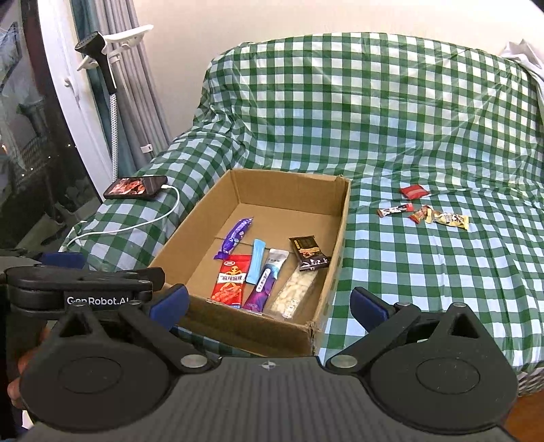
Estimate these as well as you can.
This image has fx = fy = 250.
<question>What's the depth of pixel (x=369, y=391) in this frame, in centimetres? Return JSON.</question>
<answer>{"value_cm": 4.5}</answer>
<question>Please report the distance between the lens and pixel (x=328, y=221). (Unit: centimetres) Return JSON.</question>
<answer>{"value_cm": 56.0}</answer>
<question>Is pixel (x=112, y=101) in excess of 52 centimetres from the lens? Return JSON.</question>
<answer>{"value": true}</answer>
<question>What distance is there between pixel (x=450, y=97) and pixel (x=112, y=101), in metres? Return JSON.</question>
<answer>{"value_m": 1.125}</answer>
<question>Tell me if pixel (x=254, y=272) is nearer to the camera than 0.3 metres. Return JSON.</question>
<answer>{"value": false}</answer>
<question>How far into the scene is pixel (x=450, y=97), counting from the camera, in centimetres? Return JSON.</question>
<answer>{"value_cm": 56.1}</answer>
